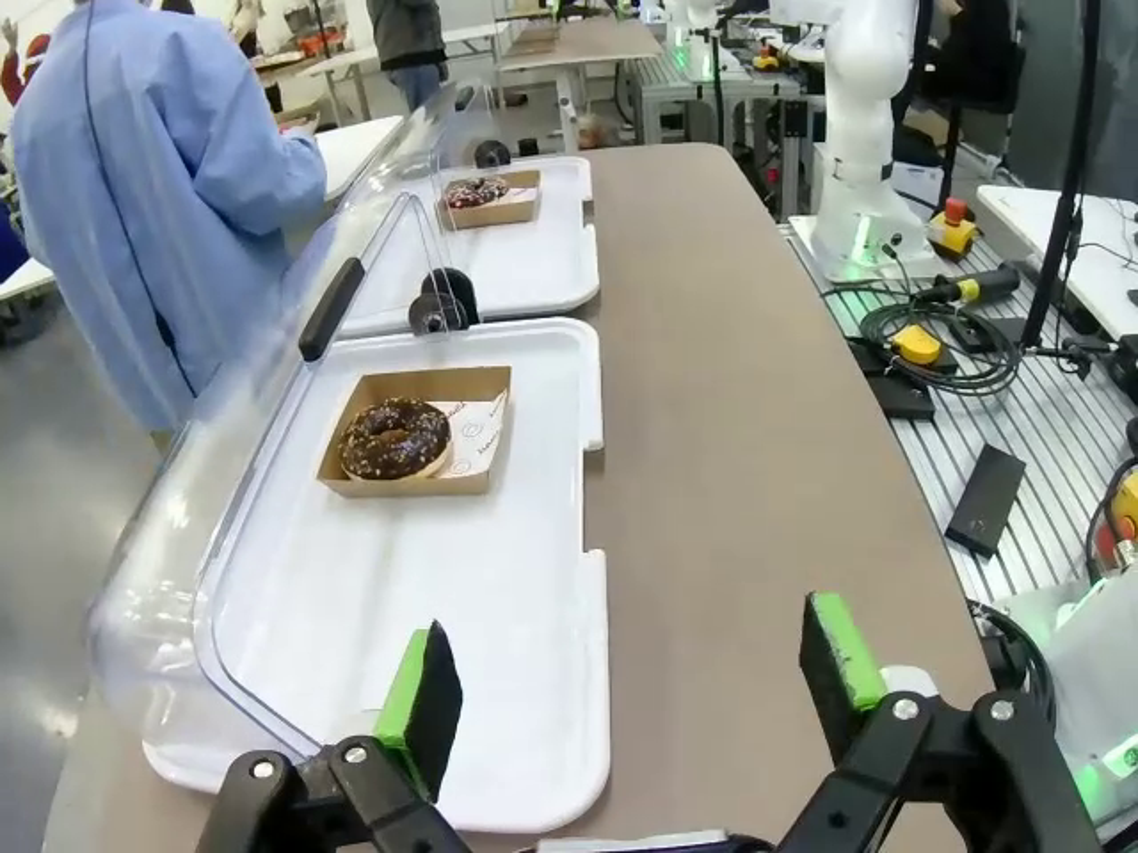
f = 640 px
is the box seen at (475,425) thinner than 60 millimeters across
no

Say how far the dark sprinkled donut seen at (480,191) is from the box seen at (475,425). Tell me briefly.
About 465 millimeters, straight-line.

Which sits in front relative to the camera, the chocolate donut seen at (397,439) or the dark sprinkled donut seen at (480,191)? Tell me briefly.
Should be the chocolate donut.

